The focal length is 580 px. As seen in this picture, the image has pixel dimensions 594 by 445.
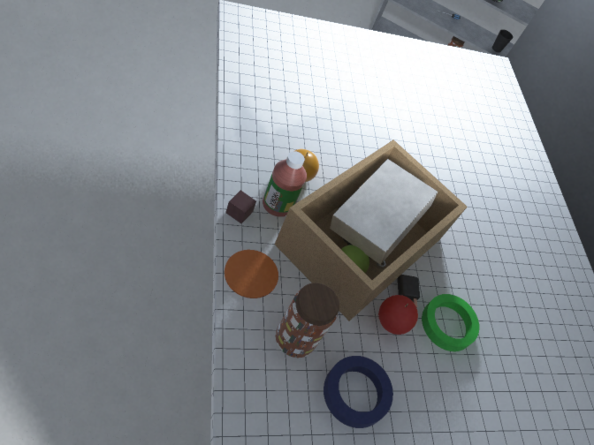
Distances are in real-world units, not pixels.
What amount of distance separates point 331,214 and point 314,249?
0.175 meters

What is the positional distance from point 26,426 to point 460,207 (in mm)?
1224

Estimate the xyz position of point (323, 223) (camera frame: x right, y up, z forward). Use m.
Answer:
(0.051, -0.003, 1.147)

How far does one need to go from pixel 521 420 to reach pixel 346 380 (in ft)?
1.084

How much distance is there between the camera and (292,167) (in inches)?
40.84

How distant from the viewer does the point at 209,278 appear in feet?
6.240

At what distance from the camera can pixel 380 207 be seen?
105.7 cm

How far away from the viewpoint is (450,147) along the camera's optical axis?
138.1cm

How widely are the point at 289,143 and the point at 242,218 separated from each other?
24.5 centimetres

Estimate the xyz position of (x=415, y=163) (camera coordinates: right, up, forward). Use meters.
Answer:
(0.235, 0.116, 1.141)

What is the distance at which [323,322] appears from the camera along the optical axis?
0.869m

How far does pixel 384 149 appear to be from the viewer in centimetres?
114.0

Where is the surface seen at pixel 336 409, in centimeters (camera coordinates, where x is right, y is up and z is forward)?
(6.2, -29.6, 91.9)

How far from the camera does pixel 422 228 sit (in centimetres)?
120.8

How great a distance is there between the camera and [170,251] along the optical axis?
1.922m

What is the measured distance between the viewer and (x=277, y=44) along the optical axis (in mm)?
1424

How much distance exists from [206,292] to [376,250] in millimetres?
966

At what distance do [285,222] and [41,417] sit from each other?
97.3 centimetres
